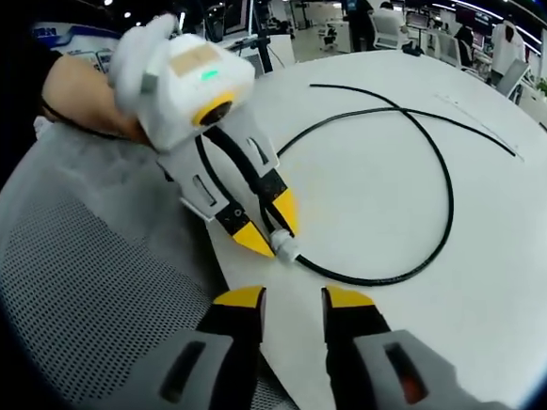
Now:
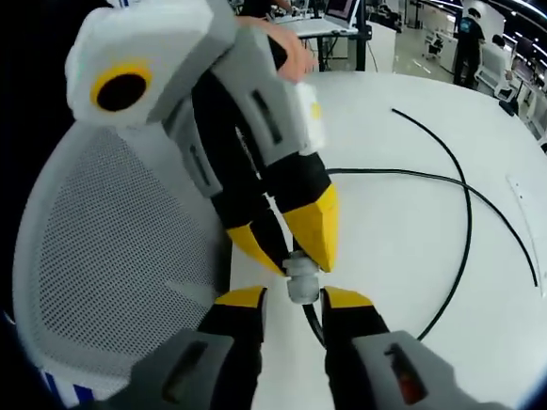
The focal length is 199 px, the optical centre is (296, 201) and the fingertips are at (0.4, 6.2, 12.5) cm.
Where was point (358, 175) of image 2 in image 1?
[300, 140]
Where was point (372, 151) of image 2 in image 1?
[306, 118]
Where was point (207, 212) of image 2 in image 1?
[174, 242]
